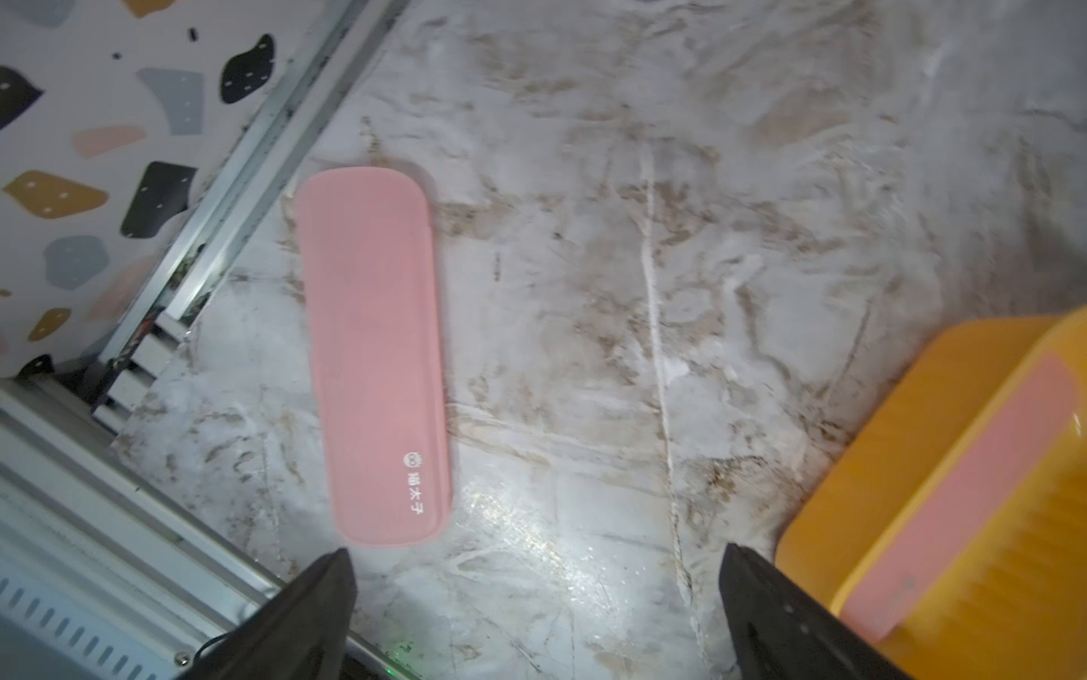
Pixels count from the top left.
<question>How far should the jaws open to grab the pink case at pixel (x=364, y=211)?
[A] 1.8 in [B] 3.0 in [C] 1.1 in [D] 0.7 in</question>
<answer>[B] 3.0 in</answer>
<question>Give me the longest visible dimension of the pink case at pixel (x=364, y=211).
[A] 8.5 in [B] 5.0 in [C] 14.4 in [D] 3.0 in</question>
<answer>[A] 8.5 in</answer>
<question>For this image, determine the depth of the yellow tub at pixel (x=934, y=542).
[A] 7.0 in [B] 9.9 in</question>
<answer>[B] 9.9 in</answer>
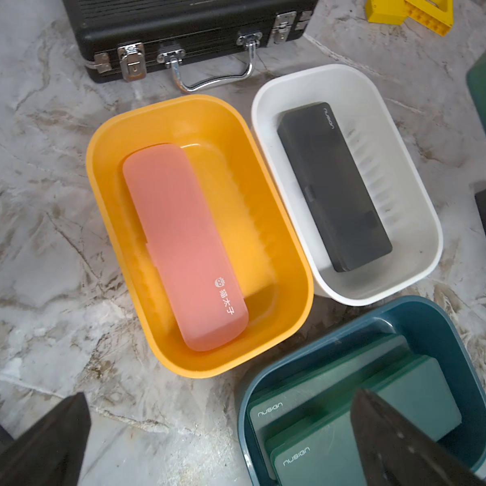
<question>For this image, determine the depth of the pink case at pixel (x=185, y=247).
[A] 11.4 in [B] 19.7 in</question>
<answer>[A] 11.4 in</answer>
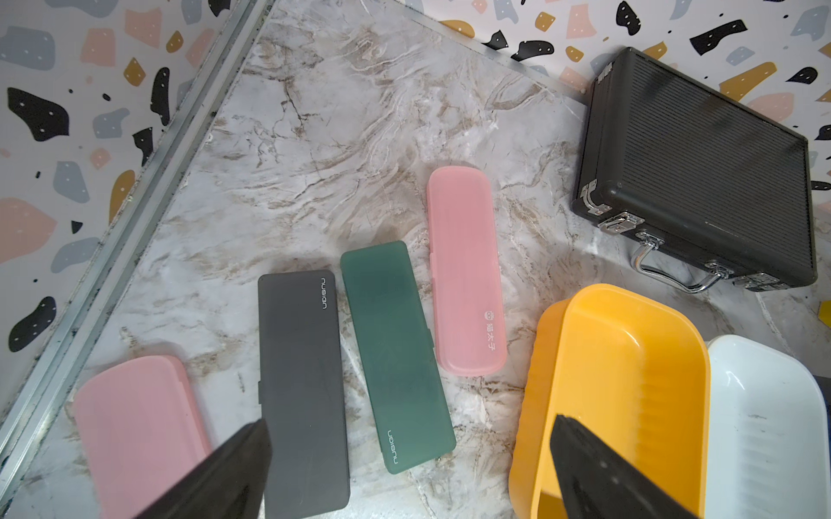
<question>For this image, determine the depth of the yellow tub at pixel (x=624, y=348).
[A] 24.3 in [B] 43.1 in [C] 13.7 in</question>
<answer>[C] 13.7 in</answer>
